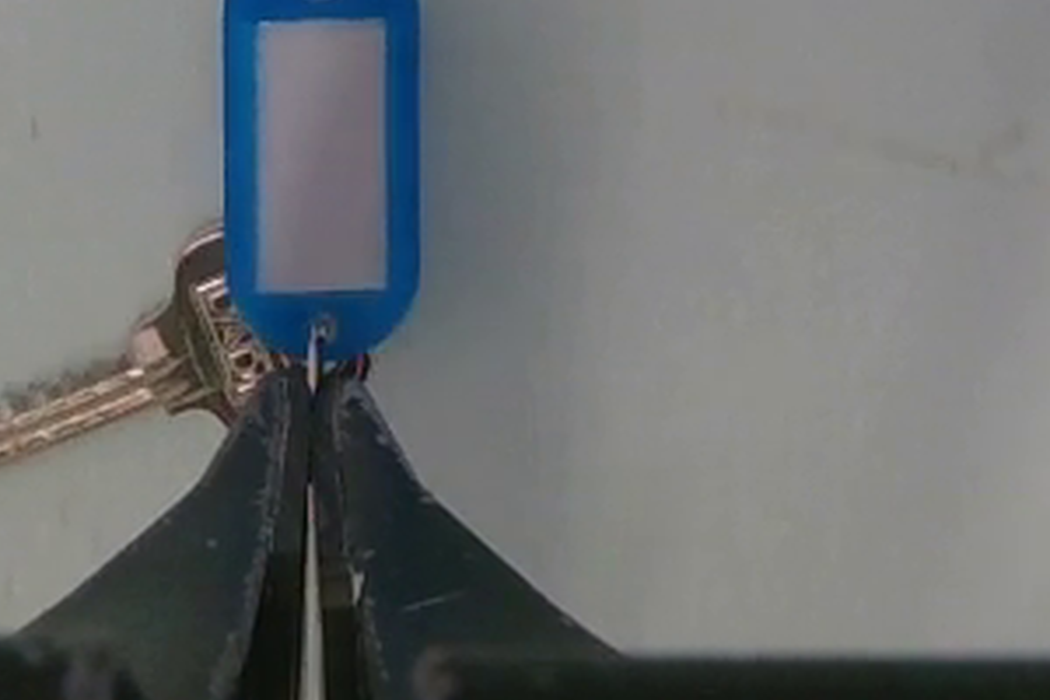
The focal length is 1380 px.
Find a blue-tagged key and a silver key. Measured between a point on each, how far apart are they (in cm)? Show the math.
Blue-tagged key: at (320, 12), depth ≈ 14.6 cm
Silver key: at (187, 362), depth ≈ 16.3 cm
Offset in the image plane ≈ 4.2 cm
Depth offset = 16.3 − 14.6 = 1.7 cm
Distance = √(offset in the image plane² + depth offset²) = √(4.2² + 1.7²) = 4.5 cm
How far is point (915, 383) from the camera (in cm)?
15.3
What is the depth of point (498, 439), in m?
0.160
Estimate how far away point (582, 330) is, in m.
0.157
